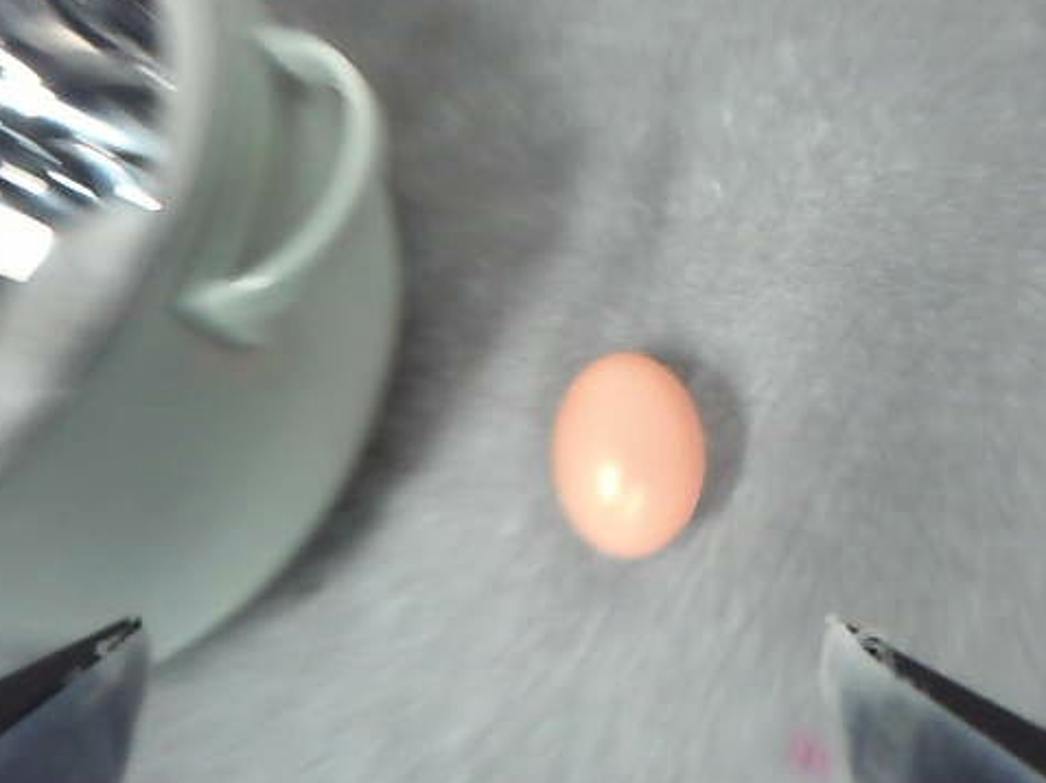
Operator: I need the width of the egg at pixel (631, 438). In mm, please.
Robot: 43 mm
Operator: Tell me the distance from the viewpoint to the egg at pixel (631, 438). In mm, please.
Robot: Estimated at 270 mm.
